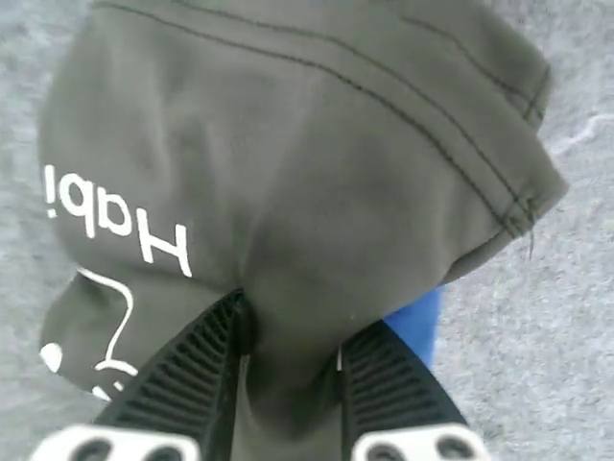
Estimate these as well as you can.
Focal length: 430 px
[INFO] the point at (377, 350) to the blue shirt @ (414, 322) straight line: 3.5 in
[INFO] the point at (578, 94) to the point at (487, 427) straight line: 7.5 in
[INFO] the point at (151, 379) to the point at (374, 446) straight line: 1.8 in
